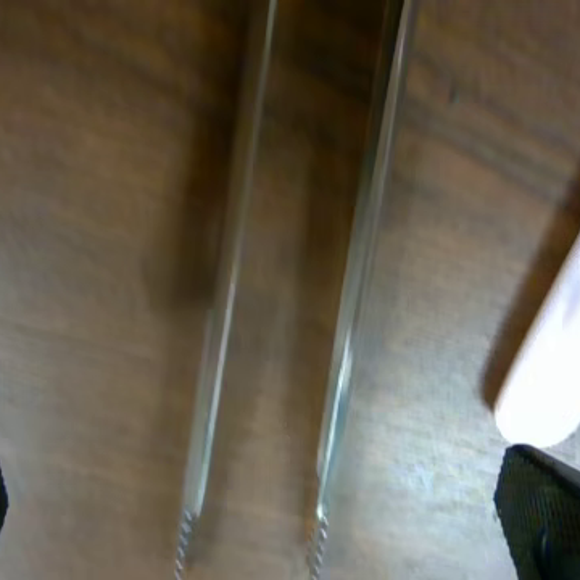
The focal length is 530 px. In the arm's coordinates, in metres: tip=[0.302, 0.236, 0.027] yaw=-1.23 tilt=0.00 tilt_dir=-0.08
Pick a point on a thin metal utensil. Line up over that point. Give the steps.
Thin metal utensil: pixel (226, 260)
Where the gripper would land: (251, 360)
Offset right in the image ~ -0.005 m
Offset up in the image ~ 0.027 m
Image right, in the arm's axes = (cos(yaw), sin(yaw)) = (cos(-1.23), sin(-1.23)) = (0.334, -0.942)
Image up, in the arm's axes = (-sin(yaw), cos(yaw)) = (0.942, 0.334)
Move = offset right * image right + offset up * image up = -0.005 * (0.334, -0.942) + 0.027 * (0.942, 0.334) = (0.024, 0.014) m
Target = tip + move = (0.302, 0.236) + (0.024, 0.014) = (0.326, 0.250) m
Length of the move = sqrt(0.024**2 + 0.014**2) = 0.028 m
Lined up already (within 0.02 m)? 0.028 >= 0.02, so no
